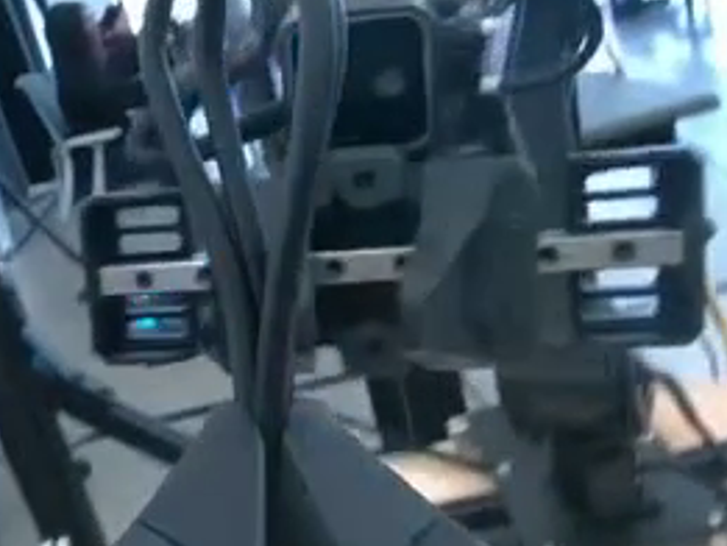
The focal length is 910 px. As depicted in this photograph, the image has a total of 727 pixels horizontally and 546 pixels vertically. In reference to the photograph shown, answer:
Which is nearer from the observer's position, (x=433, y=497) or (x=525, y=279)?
(x=525, y=279)

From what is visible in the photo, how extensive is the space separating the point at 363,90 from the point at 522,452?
49.8 cm

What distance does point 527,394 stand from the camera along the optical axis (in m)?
0.621

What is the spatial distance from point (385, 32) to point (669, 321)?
0.117 meters

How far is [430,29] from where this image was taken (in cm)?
28.0

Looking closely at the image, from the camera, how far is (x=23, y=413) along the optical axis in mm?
559

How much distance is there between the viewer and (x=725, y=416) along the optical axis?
771 millimetres

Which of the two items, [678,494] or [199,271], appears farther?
[678,494]

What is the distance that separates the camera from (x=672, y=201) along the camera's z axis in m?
0.279

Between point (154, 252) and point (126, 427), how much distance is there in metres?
0.327

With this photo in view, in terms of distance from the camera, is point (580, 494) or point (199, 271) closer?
point (199, 271)

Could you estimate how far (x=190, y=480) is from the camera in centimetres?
8.0

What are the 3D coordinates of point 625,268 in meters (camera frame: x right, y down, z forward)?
(0.074, -0.001, 0.285)

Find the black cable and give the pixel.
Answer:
[318,90]

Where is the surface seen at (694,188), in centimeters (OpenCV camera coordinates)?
(9.1, -2.4, 27.9)

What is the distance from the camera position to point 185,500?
7.6 cm

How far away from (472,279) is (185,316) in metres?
0.093

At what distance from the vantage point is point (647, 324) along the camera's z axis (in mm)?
281
